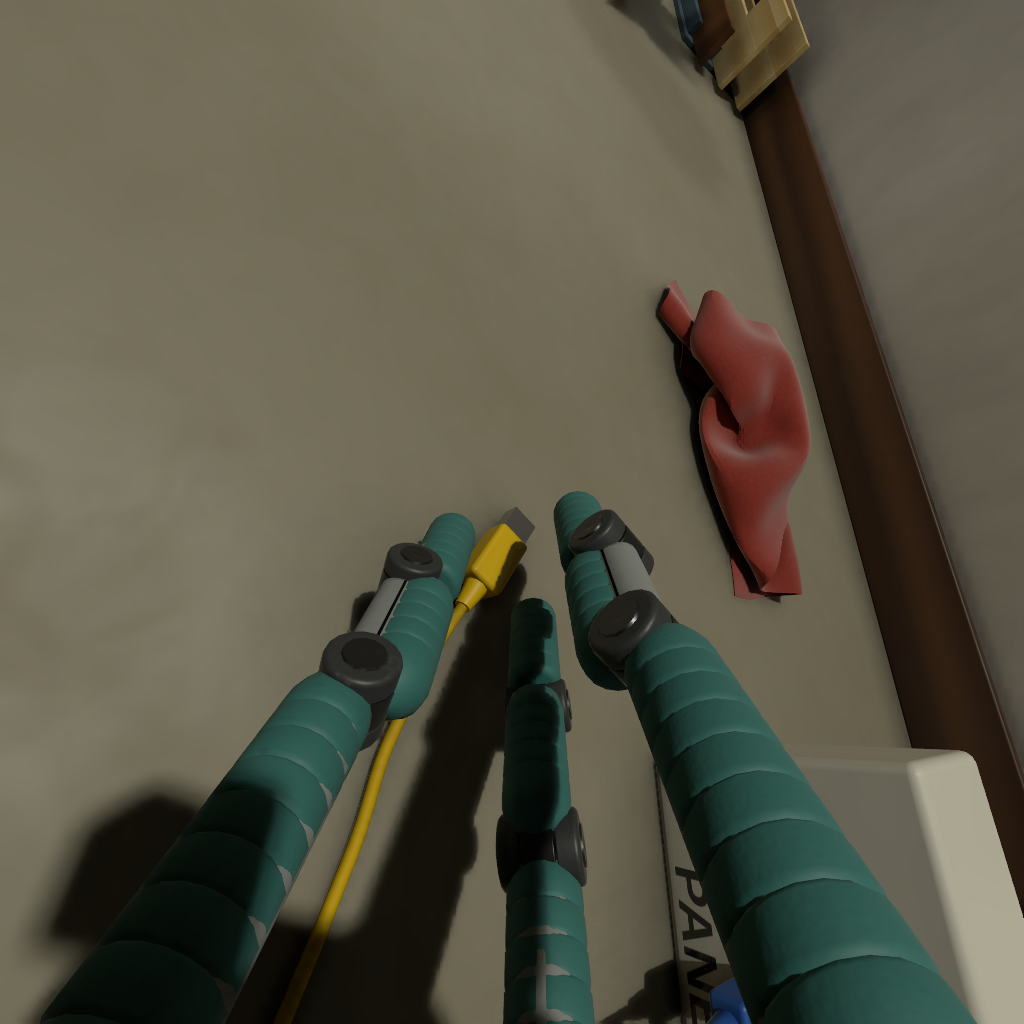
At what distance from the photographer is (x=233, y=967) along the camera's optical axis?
2.15 inches

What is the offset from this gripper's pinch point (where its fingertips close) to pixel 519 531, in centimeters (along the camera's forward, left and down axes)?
(3.9, 0.0, -1.2)

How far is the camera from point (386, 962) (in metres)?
0.14

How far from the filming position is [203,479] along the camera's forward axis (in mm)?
150

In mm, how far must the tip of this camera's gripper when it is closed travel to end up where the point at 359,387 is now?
92

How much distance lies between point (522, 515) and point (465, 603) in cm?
4.6

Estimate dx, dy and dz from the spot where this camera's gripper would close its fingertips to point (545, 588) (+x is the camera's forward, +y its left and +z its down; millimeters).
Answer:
(53, -12, 13)

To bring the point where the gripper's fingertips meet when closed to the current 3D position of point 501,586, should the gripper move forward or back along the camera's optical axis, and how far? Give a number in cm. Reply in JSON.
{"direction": "forward", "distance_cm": 2.3}

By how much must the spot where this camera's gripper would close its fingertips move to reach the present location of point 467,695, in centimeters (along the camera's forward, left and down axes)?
(1.6, 1.8, 4.5)

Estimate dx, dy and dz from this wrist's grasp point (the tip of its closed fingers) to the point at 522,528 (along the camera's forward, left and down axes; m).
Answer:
(0.041, -0.002, -0.013)

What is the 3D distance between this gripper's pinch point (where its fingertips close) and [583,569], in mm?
50

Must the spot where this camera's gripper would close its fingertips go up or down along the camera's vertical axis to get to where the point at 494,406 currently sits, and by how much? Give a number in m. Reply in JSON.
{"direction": "up", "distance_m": 0.067}

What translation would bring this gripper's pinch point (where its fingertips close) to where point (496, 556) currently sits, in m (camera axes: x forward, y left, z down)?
(0.025, 0.008, -0.003)

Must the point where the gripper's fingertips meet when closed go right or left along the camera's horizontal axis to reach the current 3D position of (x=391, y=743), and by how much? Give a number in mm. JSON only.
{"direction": "left", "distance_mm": 39}

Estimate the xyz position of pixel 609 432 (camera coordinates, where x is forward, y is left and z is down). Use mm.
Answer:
(280, -53, -43)

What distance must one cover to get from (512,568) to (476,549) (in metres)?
0.02

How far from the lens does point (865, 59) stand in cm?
55.4

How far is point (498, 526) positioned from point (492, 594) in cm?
2.7

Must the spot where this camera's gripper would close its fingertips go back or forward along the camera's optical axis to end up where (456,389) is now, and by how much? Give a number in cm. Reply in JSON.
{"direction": "forward", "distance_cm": 5.5}

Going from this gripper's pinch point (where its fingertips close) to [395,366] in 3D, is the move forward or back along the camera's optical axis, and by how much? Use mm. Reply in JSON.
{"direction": "forward", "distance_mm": 39}
